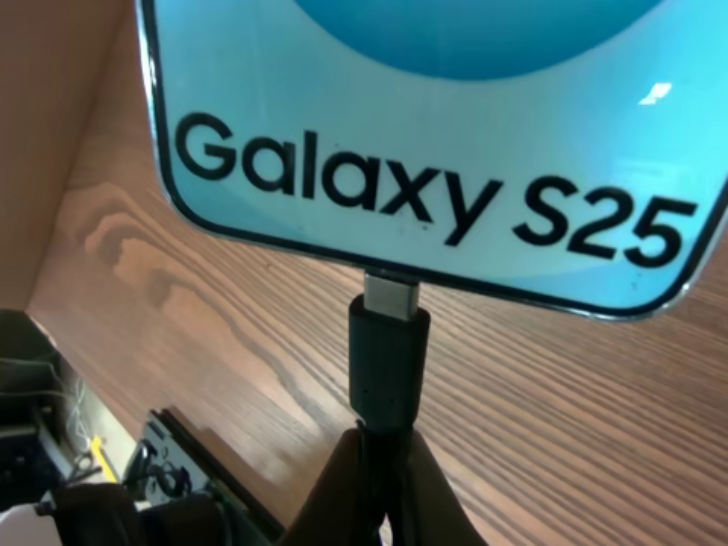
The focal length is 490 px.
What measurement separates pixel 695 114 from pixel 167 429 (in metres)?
0.525

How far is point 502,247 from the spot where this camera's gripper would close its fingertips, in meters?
0.052

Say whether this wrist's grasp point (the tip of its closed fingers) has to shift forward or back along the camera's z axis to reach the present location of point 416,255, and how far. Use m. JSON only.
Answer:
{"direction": "back", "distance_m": 0.030}

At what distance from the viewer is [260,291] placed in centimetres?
46.9

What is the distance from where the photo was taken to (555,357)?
301mm

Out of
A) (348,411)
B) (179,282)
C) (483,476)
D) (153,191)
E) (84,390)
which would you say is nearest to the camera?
(483,476)

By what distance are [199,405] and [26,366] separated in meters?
2.478

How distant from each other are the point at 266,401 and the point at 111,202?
1.288ft

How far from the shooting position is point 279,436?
42.8cm

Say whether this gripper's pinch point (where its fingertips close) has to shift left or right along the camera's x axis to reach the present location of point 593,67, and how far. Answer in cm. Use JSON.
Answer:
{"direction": "right", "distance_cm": 2.0}

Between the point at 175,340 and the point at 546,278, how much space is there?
0.531 metres

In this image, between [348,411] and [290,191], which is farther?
[348,411]

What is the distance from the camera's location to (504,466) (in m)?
0.311

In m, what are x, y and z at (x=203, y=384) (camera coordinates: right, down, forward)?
(-0.160, 0.112, 0.498)

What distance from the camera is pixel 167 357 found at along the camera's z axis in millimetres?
541

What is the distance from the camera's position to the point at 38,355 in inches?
97.79

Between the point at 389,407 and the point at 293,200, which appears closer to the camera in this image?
the point at 293,200

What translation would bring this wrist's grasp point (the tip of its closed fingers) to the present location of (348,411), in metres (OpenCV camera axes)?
(-0.016, 0.075, 0.295)

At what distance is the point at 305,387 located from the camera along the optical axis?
0.419m

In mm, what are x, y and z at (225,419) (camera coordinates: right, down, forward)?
(-131, 139, 473)

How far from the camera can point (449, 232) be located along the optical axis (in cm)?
6.2

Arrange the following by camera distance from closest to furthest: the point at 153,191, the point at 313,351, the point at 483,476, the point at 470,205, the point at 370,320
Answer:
the point at 470,205 < the point at 370,320 < the point at 483,476 < the point at 313,351 < the point at 153,191

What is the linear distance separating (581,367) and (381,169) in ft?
0.899

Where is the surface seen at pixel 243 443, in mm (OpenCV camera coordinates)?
(-110, 156, 453)

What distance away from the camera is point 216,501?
42.1cm

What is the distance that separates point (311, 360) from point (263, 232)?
0.360 m
